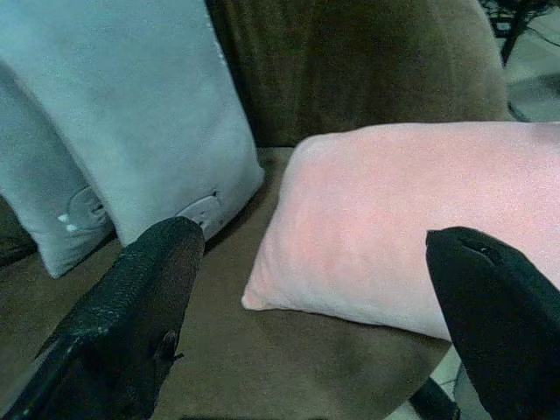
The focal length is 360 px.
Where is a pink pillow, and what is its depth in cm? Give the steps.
Position in the image: (364, 192)
Edge pixels: (401, 124), (401, 328)
Apparent size = 328 - 124 = 204 px
Actual size ≈ 23.8 cm
Depth = focal length · actual size / apparent size = 360 · 23.8 / 204 = 42.0 cm
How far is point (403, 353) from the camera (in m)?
0.443
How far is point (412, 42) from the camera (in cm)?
46.2
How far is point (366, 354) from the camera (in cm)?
43.8
